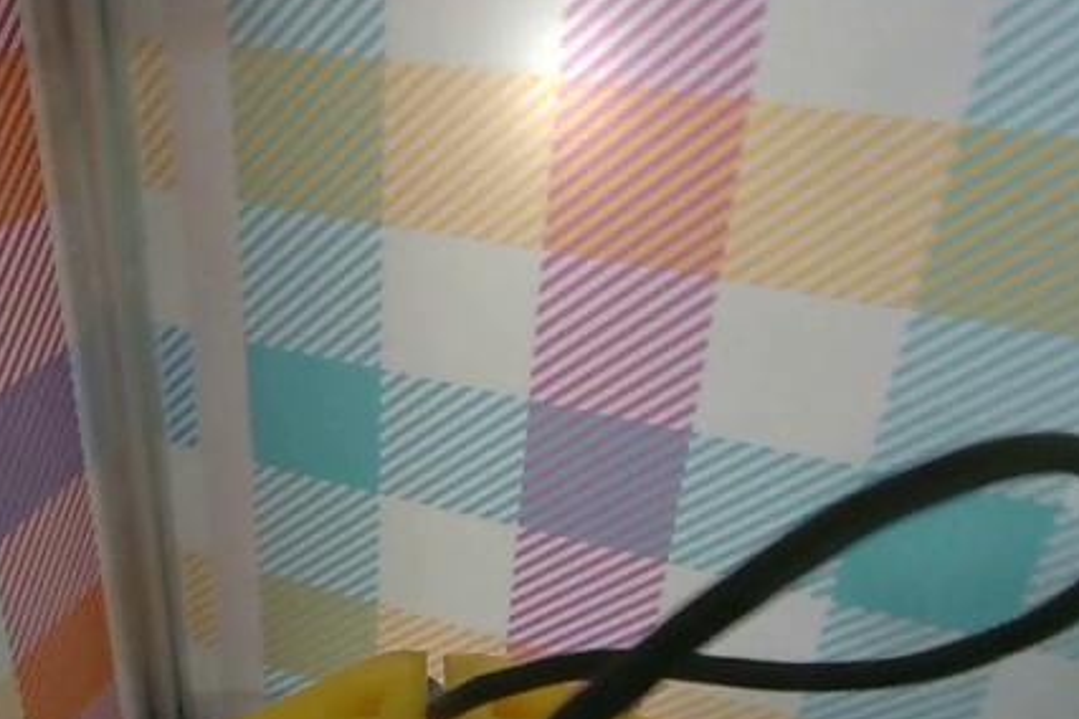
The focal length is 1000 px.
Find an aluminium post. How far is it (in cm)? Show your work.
Position in the image: (107, 231)
Edges: (57, 246), (143, 236)
Size in the image = √((143 - 57)² + (246 - 236)²) = 87 px
True size ≈ 4.8 cm
Distance = focal length × true size / size in the image = 1000 × 4.8 / 87 = 55.2 cm
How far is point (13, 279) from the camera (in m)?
0.530
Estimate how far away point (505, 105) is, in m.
0.482
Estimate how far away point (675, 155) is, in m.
0.465
